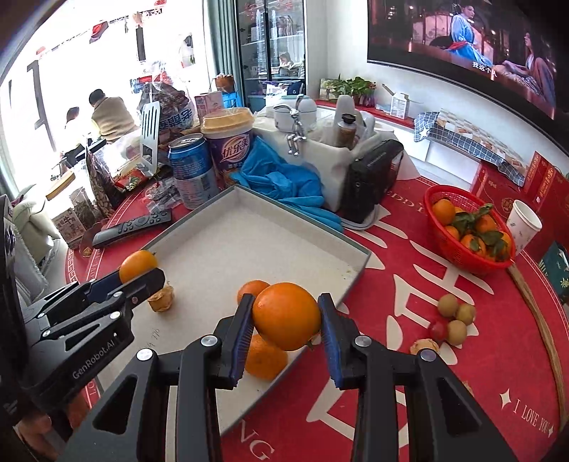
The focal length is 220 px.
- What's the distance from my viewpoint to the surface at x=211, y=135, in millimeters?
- 268 millimeters
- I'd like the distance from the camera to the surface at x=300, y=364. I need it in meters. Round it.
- 0.17 meters
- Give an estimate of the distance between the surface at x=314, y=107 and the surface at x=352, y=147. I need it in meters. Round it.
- 0.08 meters
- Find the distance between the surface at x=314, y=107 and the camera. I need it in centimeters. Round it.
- 26 centimeters
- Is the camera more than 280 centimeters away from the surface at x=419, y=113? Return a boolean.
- false
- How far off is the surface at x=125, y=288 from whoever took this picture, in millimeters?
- 120 millimeters
